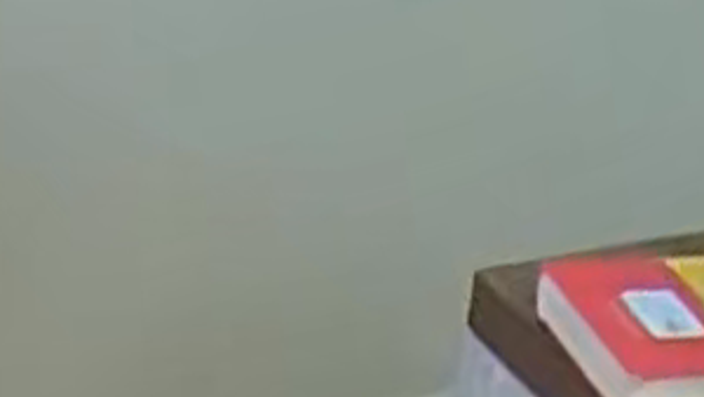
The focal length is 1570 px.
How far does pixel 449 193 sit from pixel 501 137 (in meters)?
0.068

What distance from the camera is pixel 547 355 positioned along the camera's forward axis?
0.850 meters

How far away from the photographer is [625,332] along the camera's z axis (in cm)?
81.1

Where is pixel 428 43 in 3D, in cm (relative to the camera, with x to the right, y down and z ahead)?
(3.9, -7.9, 80.0)

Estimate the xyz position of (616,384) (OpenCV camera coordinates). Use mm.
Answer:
(125, 88, 767)

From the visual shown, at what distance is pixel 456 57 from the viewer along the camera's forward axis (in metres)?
0.822

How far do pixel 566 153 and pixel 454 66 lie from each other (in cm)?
16.7

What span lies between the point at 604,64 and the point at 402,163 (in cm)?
12.9

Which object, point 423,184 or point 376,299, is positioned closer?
point 423,184

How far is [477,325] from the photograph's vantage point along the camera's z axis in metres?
0.875

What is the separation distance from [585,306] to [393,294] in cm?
28.9

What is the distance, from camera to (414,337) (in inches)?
45.10

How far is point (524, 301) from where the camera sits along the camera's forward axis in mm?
855

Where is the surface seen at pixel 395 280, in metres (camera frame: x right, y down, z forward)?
(0.029, 0.055, 1.069)

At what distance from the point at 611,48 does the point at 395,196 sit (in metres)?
0.158

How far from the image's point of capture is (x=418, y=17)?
76.1 cm

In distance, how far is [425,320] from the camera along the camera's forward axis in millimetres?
1124

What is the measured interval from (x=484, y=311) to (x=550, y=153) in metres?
0.139

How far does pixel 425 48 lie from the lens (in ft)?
2.625
